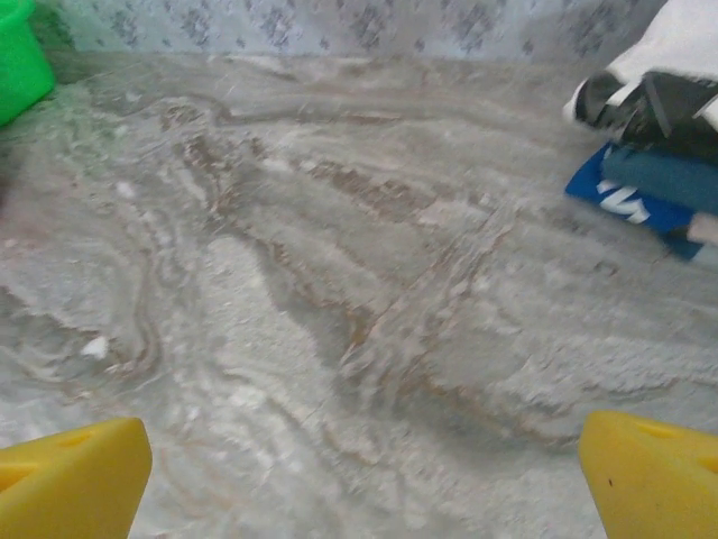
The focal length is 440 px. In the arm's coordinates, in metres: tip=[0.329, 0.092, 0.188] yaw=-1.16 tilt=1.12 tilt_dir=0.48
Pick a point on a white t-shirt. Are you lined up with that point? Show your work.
White t-shirt: pixel (679, 51)
Where the gripper would land if lowered vertically: below the picture
Offset right in the picture ≈ 0.193 m
Offset up in the picture ≈ 0.243 m
Picture right, in the arm's axes = (cos(yaw), sin(yaw)) = (cos(-1.16), sin(-1.16)) = (0.399, -0.917)
Picture up, in the arm's axes = (-sin(yaw), cos(yaw)) = (0.917, 0.399)
Move = offset right × picture right + offset up × picture up = 0.193 × (0.399, -0.917) + 0.243 × (0.917, 0.399) = (0.300, -0.080) m
Goal = tip + move = (0.329, 0.092) + (0.300, -0.080) = (0.629, 0.012) m
Length of the move = √(0.300² + (-0.080)²) = 0.310 m
Lined up (within 0.02 m)? 0.310 ≥ 0.02, so no
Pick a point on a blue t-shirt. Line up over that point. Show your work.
Blue t-shirt: pixel (651, 185)
Where the gripper would land if lowered vertically: below the picture
Offset right in the picture ≈ 0.169 m
Offset up in the picture ≈ 0.180 m
Picture right, in the arm's axes = (cos(yaw), sin(yaw)) = (cos(-1.16), sin(-1.16)) = (0.399, -0.917)
Picture up, in the arm's axes = (-sin(yaw), cos(yaw)) = (0.917, 0.399)
Move = offset right × picture right + offset up × picture up = 0.169 × (0.399, -0.917) + 0.180 × (0.917, 0.399) = (0.232, -0.083) m
Goal = tip + move = (0.329, 0.092) + (0.232, -0.083) = (0.561, 0.009) m
Length of the move = √(0.232² + (-0.083)²) = 0.246 m
Already lined up (within 0.02 m)? 0.246 ≥ 0.02, so no
